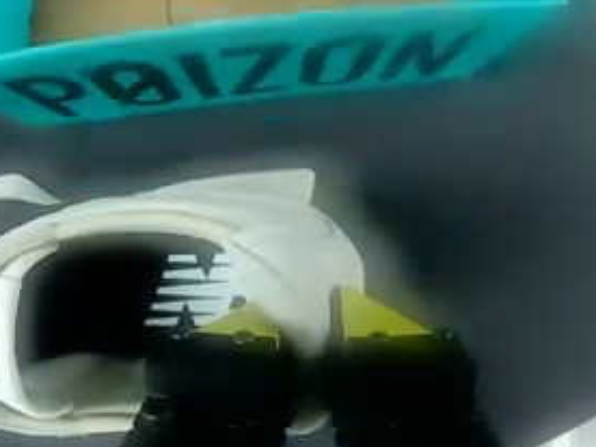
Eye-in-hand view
line length the teal shoebox at <247, 65> to the spot at pixel <407, 130>	162 mm.
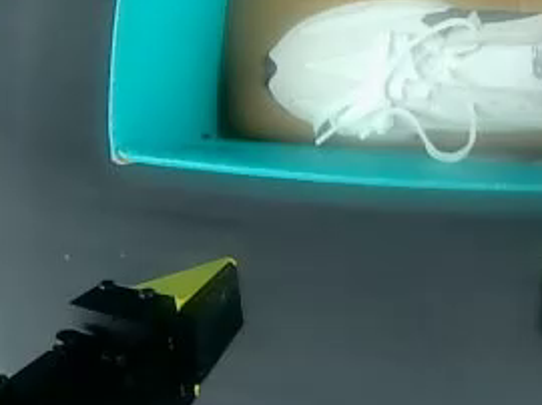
line length the spot at pixel <247, 101> to the spot at pixel <171, 179>	109 mm.
